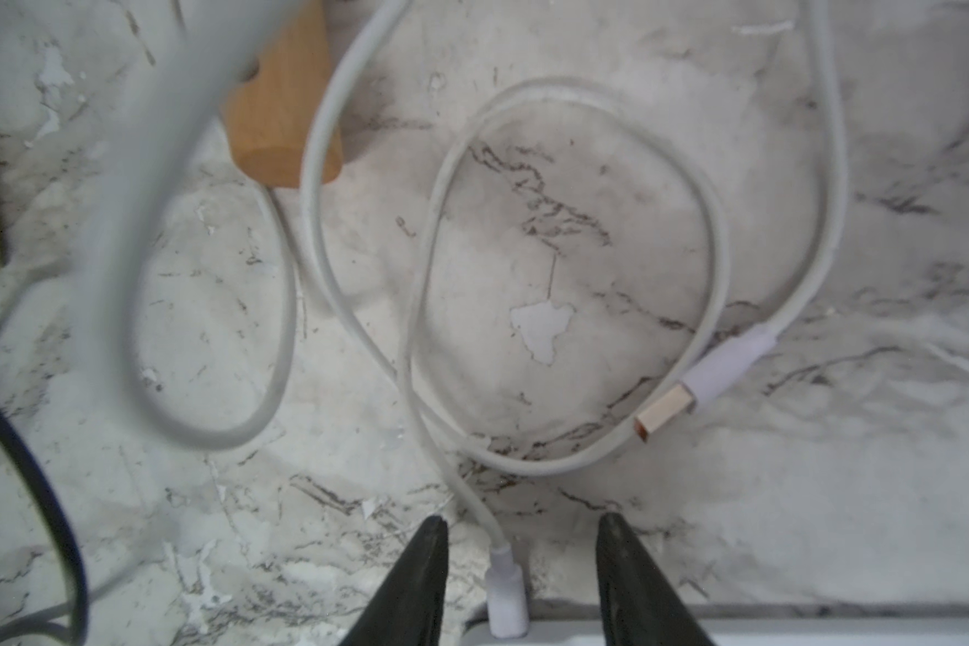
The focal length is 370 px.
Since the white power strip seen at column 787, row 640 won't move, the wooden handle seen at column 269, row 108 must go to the right in the image to meet it.
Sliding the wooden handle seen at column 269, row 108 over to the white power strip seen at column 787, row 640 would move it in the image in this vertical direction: down.
